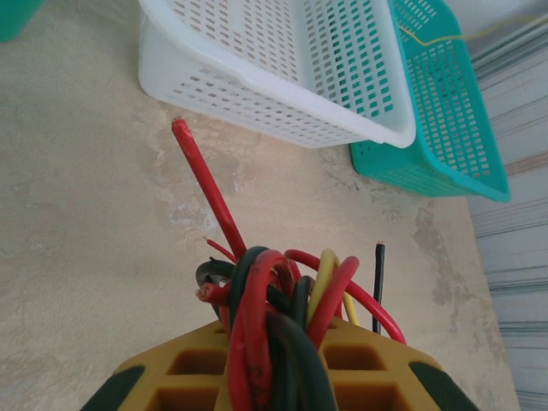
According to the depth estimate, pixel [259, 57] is 35 centimetres from the camera.
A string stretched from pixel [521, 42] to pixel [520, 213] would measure 35 centimetres.
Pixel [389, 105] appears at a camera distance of 33 centimetres.
